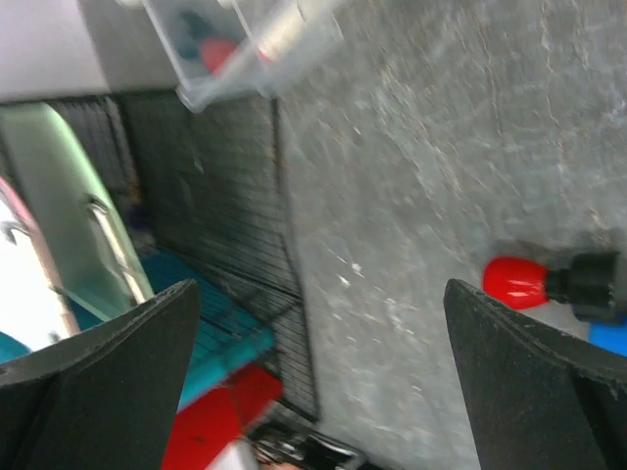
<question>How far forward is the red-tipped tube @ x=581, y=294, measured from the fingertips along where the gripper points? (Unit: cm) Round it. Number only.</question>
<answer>4</answer>
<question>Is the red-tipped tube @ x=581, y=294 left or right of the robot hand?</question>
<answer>right</answer>
